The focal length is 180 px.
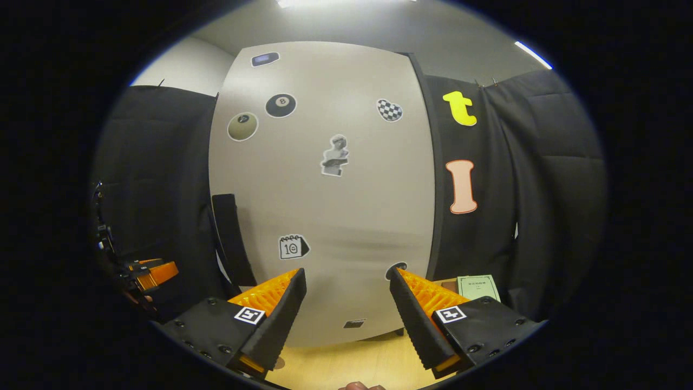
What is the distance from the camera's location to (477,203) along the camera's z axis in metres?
0.750

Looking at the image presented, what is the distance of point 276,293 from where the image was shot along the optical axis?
9.6 centimetres

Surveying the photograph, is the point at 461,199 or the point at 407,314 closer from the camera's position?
the point at 407,314

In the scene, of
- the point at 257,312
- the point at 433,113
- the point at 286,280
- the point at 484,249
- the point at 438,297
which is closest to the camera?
the point at 257,312

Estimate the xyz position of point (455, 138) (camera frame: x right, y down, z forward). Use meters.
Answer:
(0.587, -0.375, 0.756)

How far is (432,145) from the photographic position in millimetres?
281

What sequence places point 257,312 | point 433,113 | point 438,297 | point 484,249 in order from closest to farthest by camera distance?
1. point 257,312
2. point 438,297
3. point 433,113
4. point 484,249

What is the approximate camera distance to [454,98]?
0.744m

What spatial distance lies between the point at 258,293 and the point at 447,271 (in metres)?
1.023

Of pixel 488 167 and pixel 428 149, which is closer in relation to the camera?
pixel 428 149

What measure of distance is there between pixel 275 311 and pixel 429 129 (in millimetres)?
363

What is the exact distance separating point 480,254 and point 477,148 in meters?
0.691

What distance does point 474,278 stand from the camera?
0.518m

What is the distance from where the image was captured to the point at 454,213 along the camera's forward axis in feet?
2.530

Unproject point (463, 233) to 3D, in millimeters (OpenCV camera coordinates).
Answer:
(626, 209, 768)

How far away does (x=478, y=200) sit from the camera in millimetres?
748

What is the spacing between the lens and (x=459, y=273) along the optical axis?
773mm

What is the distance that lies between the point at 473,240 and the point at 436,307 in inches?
37.96

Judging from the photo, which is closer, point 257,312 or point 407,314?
point 257,312

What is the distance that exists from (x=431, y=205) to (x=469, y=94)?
3.681 ft

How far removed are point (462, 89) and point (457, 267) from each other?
1283 millimetres

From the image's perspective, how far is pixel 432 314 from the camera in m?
0.067

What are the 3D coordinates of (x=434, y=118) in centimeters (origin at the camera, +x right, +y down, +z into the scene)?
(17.2, -18.0, 27.6)
